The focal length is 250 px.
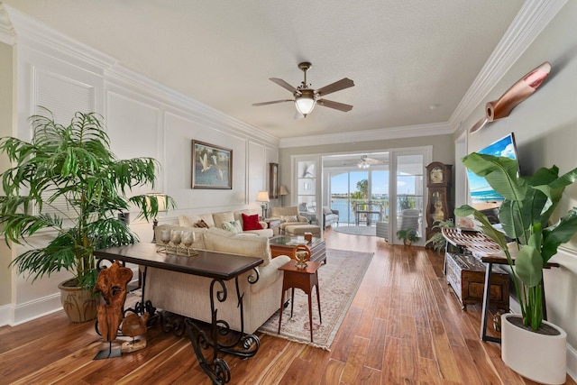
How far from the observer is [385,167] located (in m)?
9.27

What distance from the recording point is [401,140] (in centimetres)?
612

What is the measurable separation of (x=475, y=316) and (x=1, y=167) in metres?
4.90

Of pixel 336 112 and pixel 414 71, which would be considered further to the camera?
pixel 336 112

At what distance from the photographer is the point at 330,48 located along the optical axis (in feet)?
8.96

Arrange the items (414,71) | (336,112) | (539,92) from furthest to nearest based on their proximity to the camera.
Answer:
(336,112)
(414,71)
(539,92)

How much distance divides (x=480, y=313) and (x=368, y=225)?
7.03 meters

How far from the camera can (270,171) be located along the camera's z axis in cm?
703

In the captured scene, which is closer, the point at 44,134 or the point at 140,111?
the point at 44,134

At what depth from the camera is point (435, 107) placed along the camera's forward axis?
459 centimetres

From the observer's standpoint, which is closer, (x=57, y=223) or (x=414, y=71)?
(x=57, y=223)

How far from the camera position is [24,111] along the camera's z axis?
2430 mm

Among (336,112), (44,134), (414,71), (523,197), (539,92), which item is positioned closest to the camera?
(523,197)

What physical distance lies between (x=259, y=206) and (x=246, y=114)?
92.7 inches

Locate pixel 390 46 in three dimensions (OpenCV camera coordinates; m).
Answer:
(1.11, -1.58, 2.71)

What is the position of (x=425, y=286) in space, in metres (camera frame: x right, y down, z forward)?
(1.86, 1.28, 3.41)

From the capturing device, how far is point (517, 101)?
7.63ft

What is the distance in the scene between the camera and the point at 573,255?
5.71 feet

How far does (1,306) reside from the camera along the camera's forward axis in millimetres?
2352

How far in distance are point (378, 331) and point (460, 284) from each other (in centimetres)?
119

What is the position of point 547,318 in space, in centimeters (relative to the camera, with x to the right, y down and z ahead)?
(212, 103, 204)

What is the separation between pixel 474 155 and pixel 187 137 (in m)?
4.14

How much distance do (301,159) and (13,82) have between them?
18.9 feet
